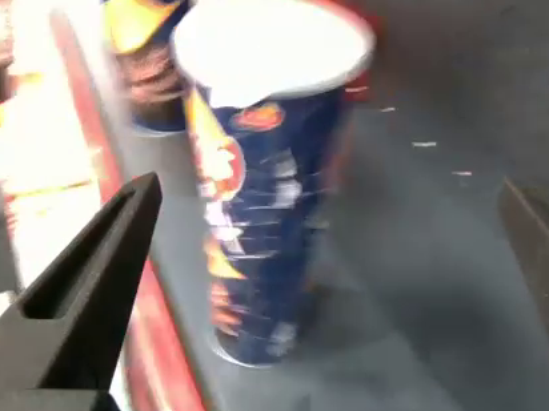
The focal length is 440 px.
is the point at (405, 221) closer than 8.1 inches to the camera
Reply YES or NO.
NO
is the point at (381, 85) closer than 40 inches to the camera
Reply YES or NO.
YES
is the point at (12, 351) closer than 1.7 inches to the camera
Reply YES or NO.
NO
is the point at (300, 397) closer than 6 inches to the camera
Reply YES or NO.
NO
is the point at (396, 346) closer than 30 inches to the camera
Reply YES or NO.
YES
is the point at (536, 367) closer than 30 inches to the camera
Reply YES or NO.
YES
